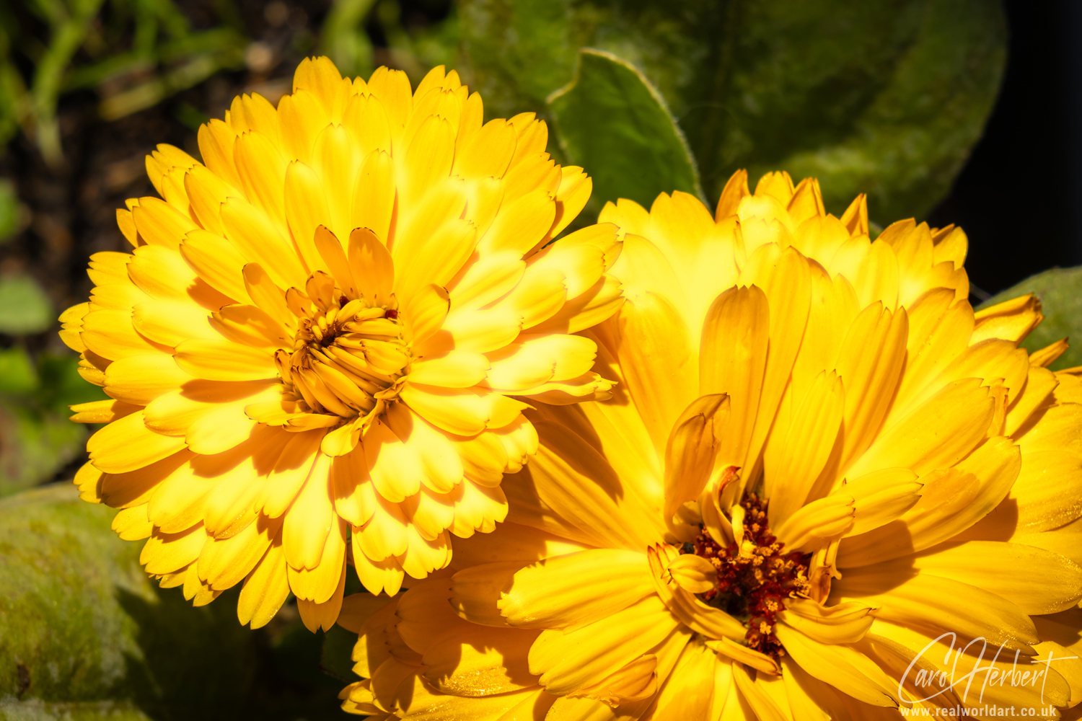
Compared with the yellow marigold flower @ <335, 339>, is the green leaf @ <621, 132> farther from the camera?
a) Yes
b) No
a
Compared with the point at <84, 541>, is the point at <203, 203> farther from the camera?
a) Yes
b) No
b
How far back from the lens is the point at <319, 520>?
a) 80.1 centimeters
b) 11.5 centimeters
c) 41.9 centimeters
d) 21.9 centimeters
b
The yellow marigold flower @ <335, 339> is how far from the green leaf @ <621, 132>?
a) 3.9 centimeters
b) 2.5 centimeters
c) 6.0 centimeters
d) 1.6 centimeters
c
